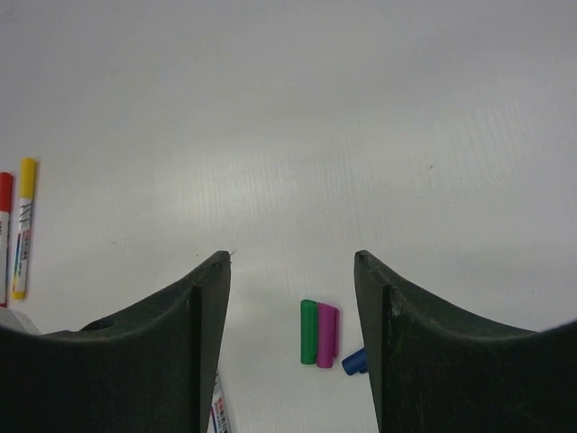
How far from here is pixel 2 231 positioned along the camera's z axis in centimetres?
35.5

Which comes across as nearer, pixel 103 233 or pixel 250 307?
pixel 250 307

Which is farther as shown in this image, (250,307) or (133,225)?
(133,225)

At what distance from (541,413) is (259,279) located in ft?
0.751

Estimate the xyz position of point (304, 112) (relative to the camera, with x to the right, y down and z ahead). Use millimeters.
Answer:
(8, -84, 272)

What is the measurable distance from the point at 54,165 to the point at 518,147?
0.407 metres

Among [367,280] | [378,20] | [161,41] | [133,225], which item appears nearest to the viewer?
[367,280]

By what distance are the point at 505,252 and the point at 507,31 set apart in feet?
0.481

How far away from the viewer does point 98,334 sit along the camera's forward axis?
0.063 m

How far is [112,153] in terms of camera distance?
1.085 ft

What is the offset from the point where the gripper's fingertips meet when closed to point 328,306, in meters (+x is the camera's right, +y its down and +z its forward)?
(0.024, 0.041, 0.086)

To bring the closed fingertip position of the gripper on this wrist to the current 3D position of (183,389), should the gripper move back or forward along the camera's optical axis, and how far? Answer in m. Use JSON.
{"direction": "back", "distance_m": 0.064}

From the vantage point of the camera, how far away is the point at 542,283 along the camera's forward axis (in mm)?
204

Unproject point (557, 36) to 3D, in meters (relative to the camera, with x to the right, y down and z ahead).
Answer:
(0.167, -0.117, 0.222)

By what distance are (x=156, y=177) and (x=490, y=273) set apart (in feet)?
0.880

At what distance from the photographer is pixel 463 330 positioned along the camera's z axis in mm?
67

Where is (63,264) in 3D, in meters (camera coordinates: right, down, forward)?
(-0.217, 0.041, 0.329)

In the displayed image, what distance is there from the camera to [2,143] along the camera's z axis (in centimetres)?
38.7

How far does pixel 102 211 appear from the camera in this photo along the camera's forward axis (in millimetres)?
324

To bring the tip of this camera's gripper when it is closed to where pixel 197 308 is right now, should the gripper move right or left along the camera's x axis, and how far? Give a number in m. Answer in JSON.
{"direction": "left", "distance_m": 0.026}

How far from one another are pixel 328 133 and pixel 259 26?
0.121 metres

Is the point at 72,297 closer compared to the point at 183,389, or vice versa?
the point at 183,389

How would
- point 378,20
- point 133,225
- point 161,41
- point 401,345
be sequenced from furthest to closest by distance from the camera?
point 161,41, point 133,225, point 378,20, point 401,345

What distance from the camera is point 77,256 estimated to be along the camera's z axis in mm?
325

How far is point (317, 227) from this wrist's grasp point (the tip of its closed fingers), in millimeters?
107

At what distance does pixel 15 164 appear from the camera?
374 mm

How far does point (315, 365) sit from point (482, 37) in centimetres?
24.9
